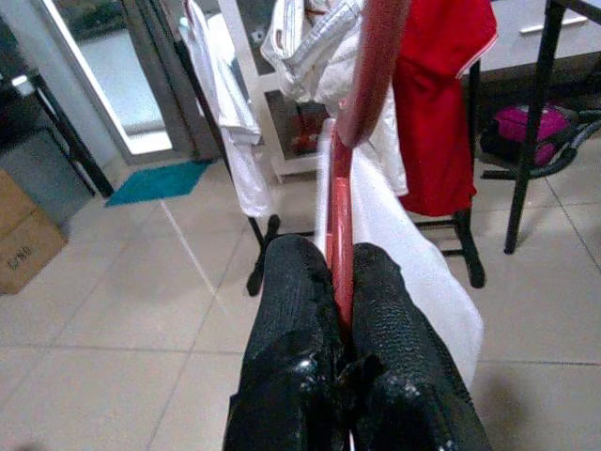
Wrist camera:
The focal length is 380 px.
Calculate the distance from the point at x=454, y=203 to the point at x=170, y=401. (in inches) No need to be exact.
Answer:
33in
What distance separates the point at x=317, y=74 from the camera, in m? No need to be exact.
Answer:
0.78m
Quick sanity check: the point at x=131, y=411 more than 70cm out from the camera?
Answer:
Yep
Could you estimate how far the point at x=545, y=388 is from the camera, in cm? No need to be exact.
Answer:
75cm
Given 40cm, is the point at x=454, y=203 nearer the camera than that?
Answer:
Nope
